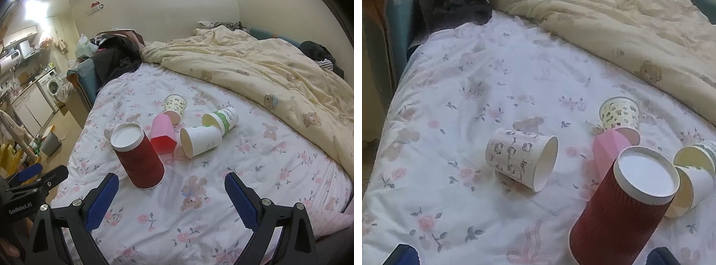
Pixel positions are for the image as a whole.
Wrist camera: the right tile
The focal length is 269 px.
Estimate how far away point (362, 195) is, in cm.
82.0
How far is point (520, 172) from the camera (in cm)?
30.9
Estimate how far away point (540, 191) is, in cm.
33.8
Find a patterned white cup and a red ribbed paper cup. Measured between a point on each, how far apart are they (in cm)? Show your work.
Patterned white cup: at (522, 158), depth: about 30.4 cm
Red ribbed paper cup: at (619, 217), depth: about 21.5 cm
Difference across the image: about 10.0 cm
Depth difference = 30.4 - 21.5 = 8.9 cm
Straight-line distance = sqrt(difference across the image^2 + depth difference^2) = sqrt(10.0^2 + 8.9^2) = 13.4 cm
